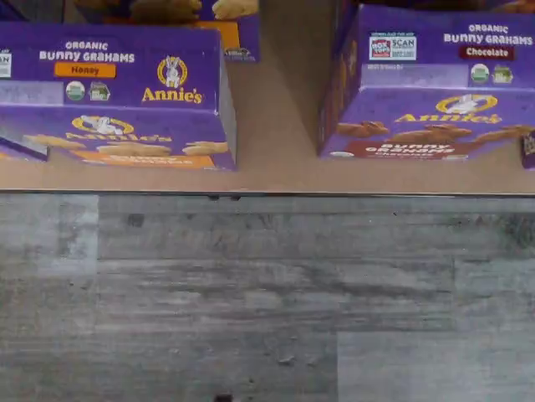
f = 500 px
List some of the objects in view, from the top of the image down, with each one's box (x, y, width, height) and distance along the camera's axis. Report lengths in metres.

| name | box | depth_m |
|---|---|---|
| purple cracker box | [319, 5, 216, 155] | 0.269 |
| purple cracker box | [0, 23, 237, 147] | 0.265 |

